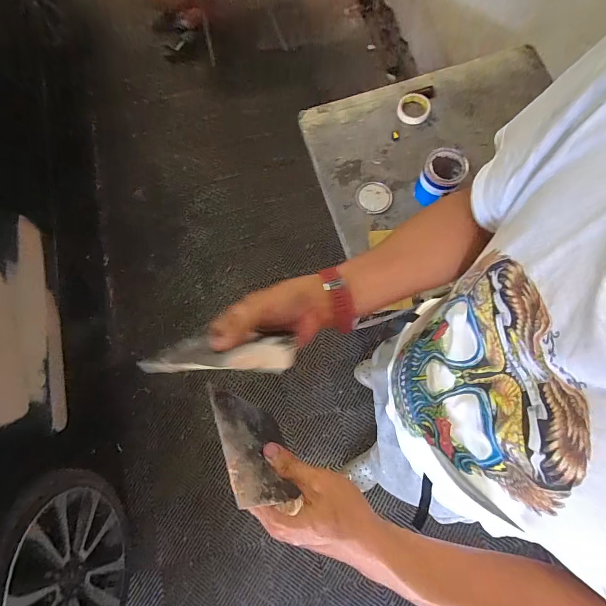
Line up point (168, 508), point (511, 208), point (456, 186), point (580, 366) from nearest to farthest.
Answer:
point (580, 366), point (511, 208), point (456, 186), point (168, 508)

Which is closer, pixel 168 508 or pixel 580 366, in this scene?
pixel 580 366

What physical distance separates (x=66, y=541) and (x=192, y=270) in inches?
42.23

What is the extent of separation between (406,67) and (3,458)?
2442 millimetres

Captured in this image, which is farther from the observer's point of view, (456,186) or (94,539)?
(94,539)

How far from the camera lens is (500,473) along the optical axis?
0.30 meters

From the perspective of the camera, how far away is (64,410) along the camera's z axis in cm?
114.4

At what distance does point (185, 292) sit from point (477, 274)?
1463 mm

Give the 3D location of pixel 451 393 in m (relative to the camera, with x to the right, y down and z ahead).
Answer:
(0.155, 0.094, 0.358)

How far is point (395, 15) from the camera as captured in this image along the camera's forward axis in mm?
2031

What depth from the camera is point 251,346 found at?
1.150ft

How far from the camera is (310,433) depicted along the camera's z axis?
141.3 centimetres

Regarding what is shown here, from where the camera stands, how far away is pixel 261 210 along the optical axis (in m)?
1.68

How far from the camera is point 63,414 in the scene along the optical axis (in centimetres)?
114.0

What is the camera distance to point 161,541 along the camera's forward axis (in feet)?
4.48

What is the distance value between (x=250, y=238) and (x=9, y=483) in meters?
1.27

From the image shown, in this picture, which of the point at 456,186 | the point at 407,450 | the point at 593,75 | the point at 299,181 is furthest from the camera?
the point at 299,181

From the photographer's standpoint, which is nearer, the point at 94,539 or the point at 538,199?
the point at 538,199

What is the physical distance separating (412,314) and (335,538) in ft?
1.28

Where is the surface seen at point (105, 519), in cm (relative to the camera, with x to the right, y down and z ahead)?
(-68.7, 75.6, 119.6)

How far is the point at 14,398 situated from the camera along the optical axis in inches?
43.97

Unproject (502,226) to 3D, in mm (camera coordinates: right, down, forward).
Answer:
(188, -72, 324)

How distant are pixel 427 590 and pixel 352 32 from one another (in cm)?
209.1
